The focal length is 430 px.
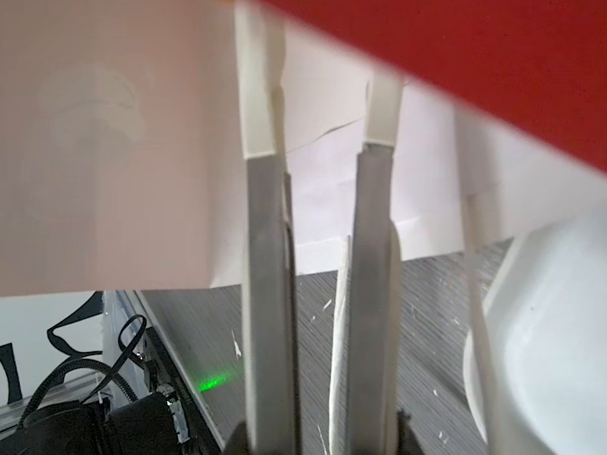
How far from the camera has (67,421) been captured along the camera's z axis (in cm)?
36.9

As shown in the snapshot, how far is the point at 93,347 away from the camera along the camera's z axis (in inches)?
28.66

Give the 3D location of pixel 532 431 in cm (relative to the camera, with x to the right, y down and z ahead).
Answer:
(7.6, 6.3, 14.2)

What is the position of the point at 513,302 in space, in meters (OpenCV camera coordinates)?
(0.068, 0.022, 0.137)

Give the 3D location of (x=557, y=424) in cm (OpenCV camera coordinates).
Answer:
(8.1, 5.8, 13.6)

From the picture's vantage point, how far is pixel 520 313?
0.138 metres

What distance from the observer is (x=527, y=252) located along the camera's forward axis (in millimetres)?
129

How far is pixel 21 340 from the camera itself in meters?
0.652

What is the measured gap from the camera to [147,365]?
0.458 metres

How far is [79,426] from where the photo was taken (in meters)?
0.370

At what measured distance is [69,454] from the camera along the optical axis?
0.360 m

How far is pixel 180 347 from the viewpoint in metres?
0.434

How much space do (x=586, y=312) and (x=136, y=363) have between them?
0.437 metres
